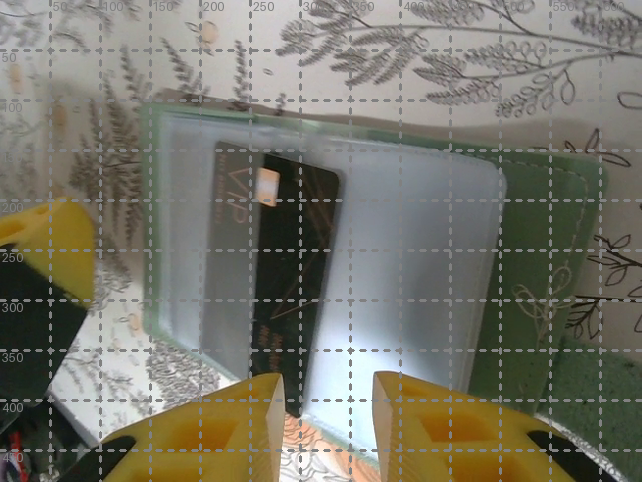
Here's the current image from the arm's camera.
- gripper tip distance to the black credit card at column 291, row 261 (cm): 5
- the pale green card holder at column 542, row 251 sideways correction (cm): right: 5
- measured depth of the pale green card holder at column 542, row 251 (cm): 9
